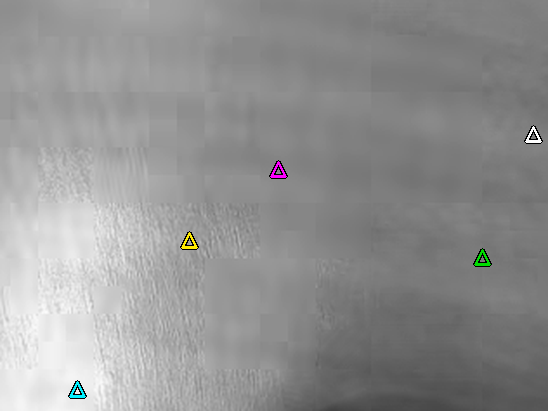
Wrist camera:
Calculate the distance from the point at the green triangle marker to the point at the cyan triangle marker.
Estimated: 2.4in.

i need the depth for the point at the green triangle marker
3.5in from the camera.

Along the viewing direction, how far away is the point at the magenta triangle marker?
3.6in from the camera.

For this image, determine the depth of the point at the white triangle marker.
It's 3.4in away.

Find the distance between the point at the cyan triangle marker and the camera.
3.9in or so.

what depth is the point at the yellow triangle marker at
About 3.7in.

